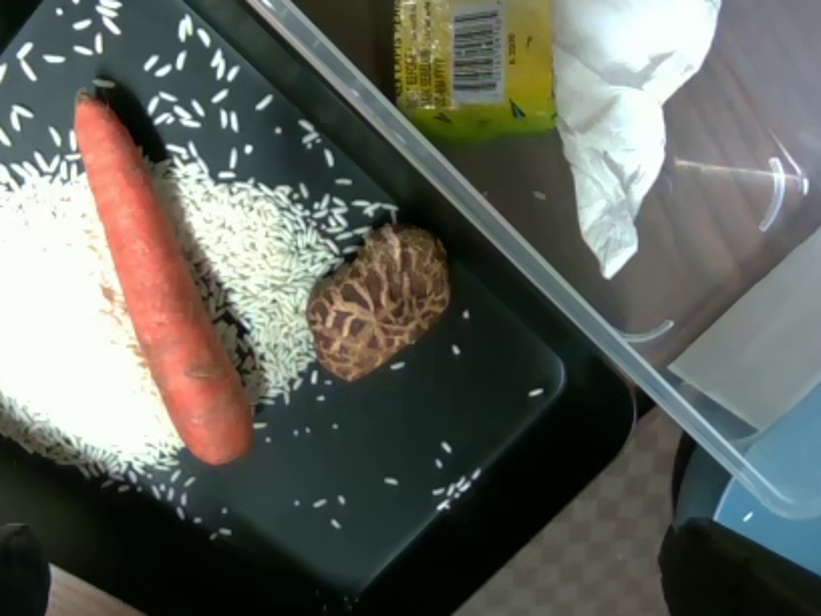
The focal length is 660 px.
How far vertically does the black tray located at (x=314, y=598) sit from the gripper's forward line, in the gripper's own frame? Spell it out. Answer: Down seven inches.
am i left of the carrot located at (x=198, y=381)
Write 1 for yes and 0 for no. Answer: 0
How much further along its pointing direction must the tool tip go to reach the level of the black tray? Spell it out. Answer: Six inches.
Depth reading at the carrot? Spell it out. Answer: Nine inches.
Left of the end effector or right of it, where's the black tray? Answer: Left.
